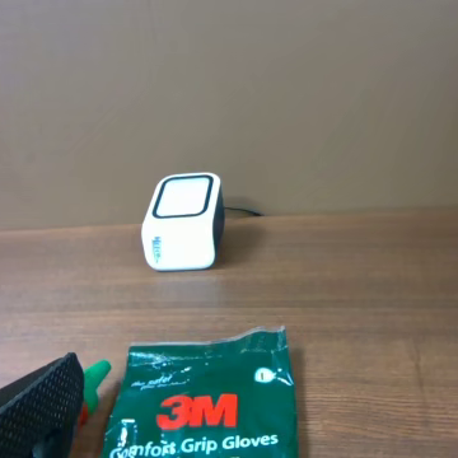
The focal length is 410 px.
- The gripper needs to line up with the green cap near <96, 374>; what side-to-side move does that take? Report lengths in m.
- left: 0.151 meters
- After a 0.1 meters push forward along its pointing axis, is the end effector still shy of the green cap near <96, 374>? Return a boolean.
- true
